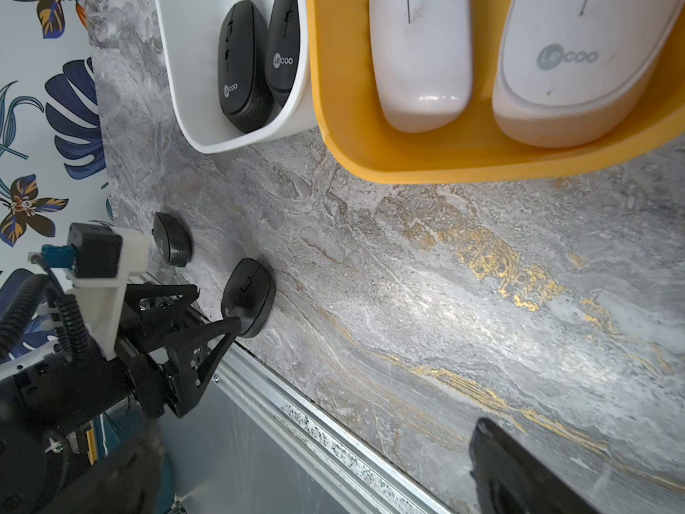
finger-to-metal rail seen at (322, 437) gap ... 11 inches.
